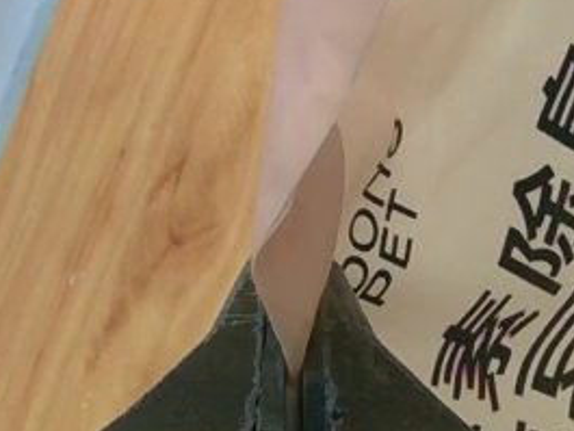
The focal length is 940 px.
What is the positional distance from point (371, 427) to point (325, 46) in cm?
5.1

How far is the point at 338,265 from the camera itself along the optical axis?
5.39 inches

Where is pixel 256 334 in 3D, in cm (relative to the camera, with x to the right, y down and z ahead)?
(-0.3, 1.4, 10.9)

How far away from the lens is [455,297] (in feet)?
0.522

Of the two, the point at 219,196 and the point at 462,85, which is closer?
the point at 462,85

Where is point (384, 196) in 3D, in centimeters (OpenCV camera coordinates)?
(1.5, -0.3, 14.2)

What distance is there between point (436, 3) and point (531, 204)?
45 mm

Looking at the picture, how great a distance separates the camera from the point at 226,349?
105 mm

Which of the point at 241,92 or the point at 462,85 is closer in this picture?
the point at 462,85

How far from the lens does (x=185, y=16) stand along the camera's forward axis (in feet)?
1.686

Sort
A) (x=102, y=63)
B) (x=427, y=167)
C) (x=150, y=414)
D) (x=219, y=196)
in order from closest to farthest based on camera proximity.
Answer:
(x=150, y=414) < (x=427, y=167) < (x=219, y=196) < (x=102, y=63)

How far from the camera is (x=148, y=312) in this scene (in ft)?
1.643

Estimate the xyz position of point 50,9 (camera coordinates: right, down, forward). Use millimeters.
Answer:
(-150, -131, 591)

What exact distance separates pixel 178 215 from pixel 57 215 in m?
0.090

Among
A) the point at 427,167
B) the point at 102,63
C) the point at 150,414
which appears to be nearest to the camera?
the point at 150,414

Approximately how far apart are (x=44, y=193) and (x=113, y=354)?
0.110 metres

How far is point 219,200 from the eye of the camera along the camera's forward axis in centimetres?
48.5

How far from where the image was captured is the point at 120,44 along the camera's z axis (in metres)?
0.539

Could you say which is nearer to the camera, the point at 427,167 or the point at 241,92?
the point at 427,167

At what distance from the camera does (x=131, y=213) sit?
0.516m

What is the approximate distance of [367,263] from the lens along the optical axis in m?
0.141

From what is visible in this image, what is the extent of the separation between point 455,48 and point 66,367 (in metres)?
0.421

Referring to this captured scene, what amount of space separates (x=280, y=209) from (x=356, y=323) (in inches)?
0.66
